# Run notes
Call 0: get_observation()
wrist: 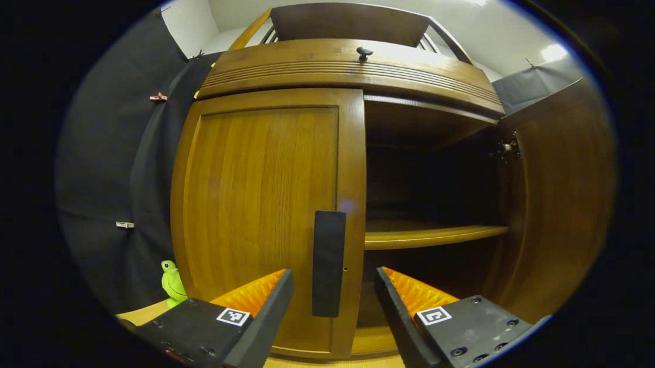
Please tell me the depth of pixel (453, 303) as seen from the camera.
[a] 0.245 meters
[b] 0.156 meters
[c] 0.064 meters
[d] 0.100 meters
c

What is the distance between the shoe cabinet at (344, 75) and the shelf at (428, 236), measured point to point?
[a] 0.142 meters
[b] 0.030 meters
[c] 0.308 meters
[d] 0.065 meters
c

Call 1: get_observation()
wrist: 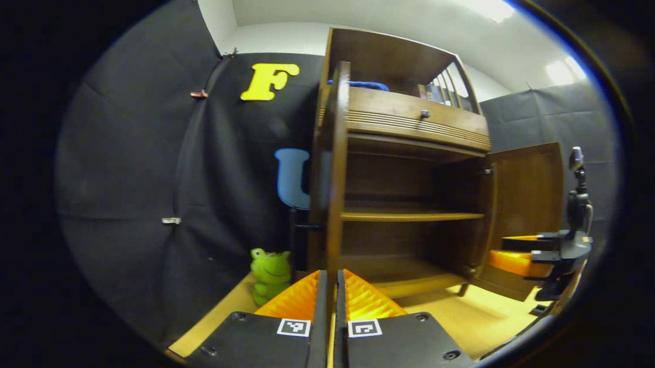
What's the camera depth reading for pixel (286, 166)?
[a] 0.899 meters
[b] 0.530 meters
a

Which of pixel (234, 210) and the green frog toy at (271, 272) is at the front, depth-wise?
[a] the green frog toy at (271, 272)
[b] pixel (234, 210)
a

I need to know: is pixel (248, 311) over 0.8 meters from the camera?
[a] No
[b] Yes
a

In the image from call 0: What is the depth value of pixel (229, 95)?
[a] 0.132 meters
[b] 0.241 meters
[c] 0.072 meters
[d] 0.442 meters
b

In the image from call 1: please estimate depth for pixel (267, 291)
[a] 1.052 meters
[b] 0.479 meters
b

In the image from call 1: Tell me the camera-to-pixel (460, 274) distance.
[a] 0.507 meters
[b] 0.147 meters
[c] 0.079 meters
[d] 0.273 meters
a

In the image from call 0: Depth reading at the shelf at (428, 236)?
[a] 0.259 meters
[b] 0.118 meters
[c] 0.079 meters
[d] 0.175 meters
a

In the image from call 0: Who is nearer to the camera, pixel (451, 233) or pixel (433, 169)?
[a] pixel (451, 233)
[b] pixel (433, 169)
a

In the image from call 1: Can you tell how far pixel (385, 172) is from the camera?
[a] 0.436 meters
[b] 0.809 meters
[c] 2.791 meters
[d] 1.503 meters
b

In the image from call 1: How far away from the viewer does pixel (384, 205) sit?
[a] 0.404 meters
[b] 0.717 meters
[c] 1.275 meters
b

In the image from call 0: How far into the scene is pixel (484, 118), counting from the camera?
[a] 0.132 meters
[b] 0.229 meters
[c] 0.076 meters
b

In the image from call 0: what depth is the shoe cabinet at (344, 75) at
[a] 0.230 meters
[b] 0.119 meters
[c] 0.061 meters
a

